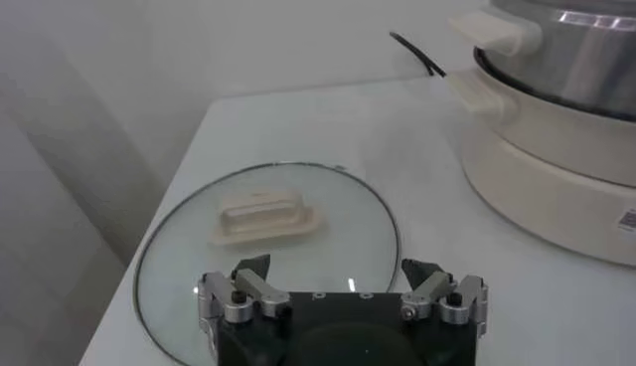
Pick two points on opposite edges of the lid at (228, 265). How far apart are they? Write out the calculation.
Real size ≈ 28.9 cm
Opposite edges: (134, 305), (383, 201)
Apparent size = √((383 − 134)² + (305 − 201)²) = 270 px
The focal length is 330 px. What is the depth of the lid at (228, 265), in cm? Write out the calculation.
Depth = focal length × real size ÷ apparent size = 330 × 28.9 ÷ 270 = 35.3 cm
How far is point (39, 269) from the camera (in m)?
0.546
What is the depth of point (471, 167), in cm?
41.0
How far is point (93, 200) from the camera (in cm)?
80.8
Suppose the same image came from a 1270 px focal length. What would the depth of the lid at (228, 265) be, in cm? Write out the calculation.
Depth = focal length × real size ÷ apparent size = 1270 × 28.9 ÷ 270 = 135.9 cm
